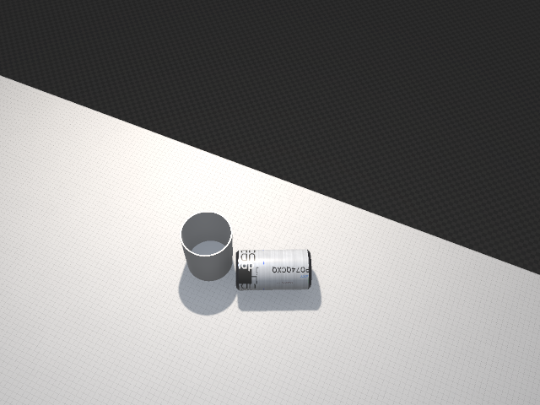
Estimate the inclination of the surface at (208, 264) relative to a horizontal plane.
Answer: 88 degrees
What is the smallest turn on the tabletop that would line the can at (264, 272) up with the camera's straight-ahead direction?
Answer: 87 degrees
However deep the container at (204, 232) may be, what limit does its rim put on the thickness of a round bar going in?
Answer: 8 cm
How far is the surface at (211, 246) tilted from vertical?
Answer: 90 degrees
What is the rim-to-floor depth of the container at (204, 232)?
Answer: 9 cm
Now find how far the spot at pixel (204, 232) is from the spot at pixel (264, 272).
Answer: 14 cm
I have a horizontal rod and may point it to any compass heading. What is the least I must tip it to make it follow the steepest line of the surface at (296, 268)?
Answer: 24 degrees
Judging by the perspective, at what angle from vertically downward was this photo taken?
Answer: 33 degrees
